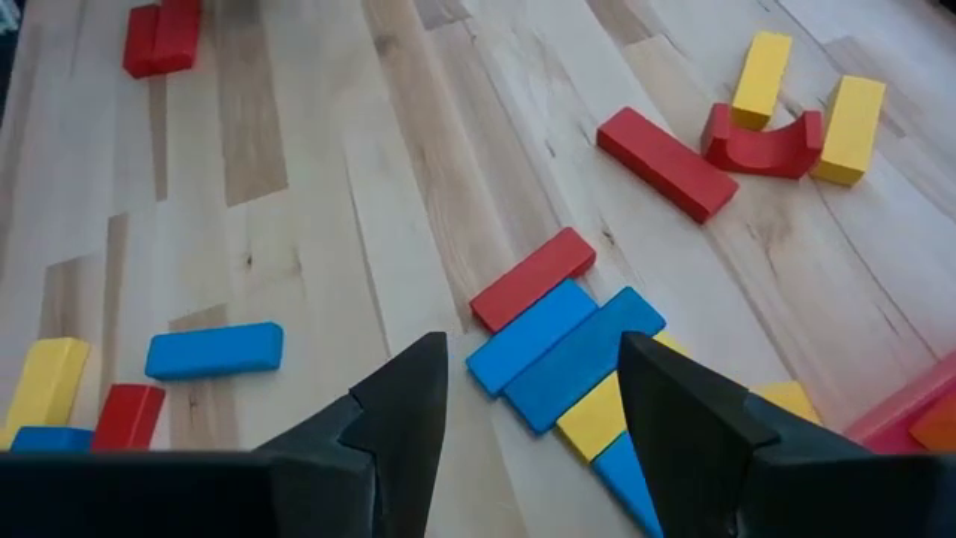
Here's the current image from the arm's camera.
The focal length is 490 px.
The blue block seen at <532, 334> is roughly 0.02 m across.
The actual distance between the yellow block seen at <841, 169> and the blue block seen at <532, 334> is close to 0.21 m.
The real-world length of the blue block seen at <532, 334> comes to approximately 0.08 m.
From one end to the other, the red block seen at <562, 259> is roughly 0.07 m.
